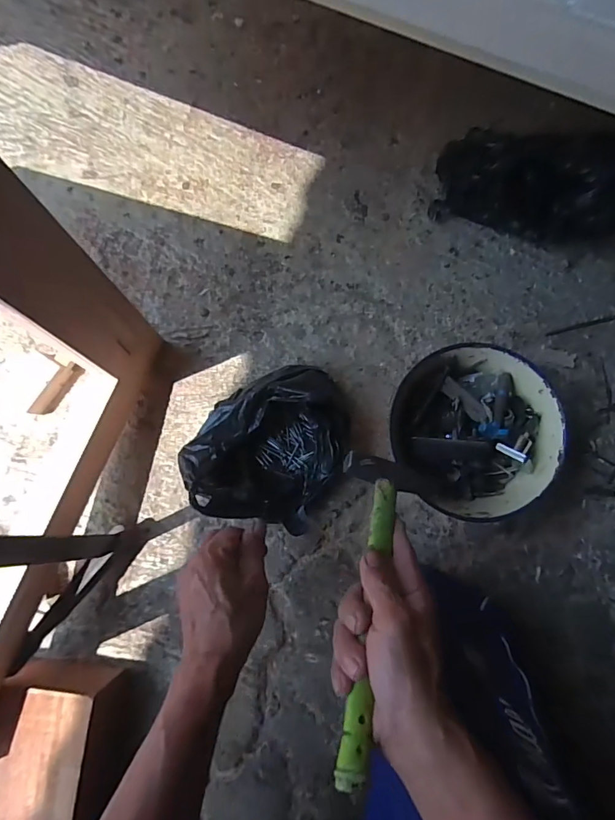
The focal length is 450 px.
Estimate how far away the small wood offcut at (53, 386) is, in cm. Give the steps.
Opposite edges: (76, 364), (36, 415)
True size ≈ 7.8 cm
Size in pixels = √((76 − 36)² + (415 − 364)²) = 65 px
Distance = focal length × true size ÷ size in pixels = 450 × 7.8 ÷ 65 = 54.0 cm
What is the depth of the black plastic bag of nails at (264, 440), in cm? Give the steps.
Opposite edges: (178, 453), (348, 452)
True size ≈ 19.3 cm
Size in pixels = √((348 − 178)² + (453 − 452)²) = 170 px
Distance = focal length × true size ÷ size in pixels = 450 × 19.3 ÷ 170 = 51.1 cm
